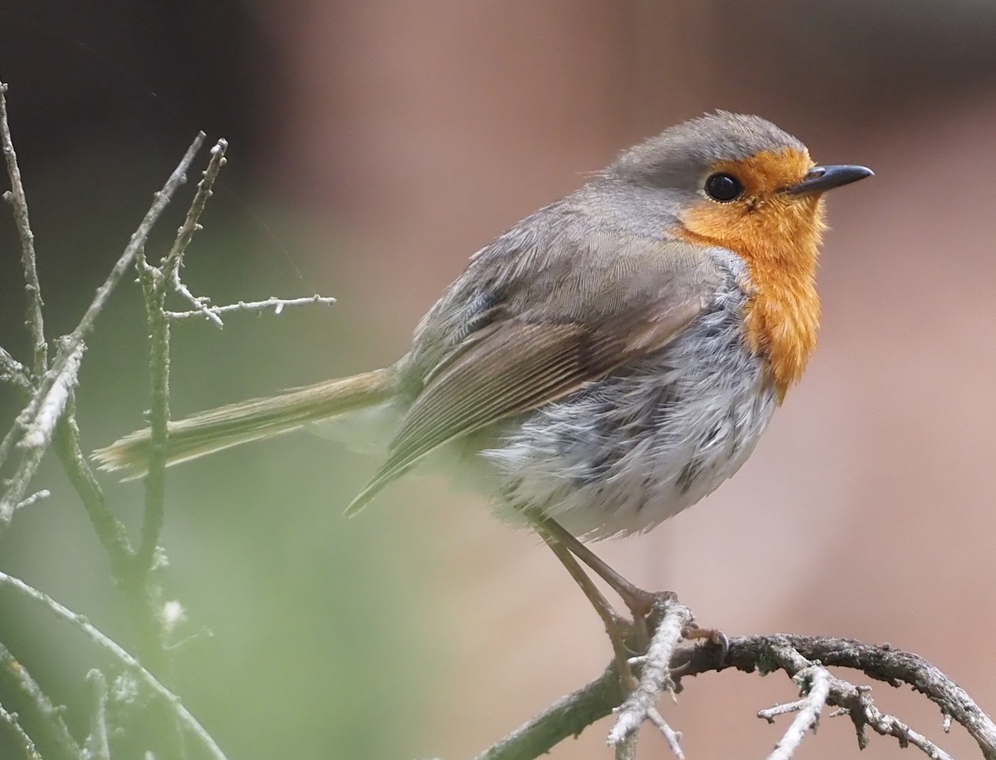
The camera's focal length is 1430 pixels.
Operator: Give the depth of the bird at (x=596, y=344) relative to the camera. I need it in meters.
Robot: I'd estimate 0.237 m.
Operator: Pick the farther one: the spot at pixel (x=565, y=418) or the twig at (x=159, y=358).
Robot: The spot at pixel (x=565, y=418) is the more distant one.
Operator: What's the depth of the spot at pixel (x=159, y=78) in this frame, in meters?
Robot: It's 0.230 m away.
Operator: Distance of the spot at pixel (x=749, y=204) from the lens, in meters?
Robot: Close to 0.247 m.
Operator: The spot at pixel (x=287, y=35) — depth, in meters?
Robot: The spot at pixel (x=287, y=35) sits about 0.280 m away.
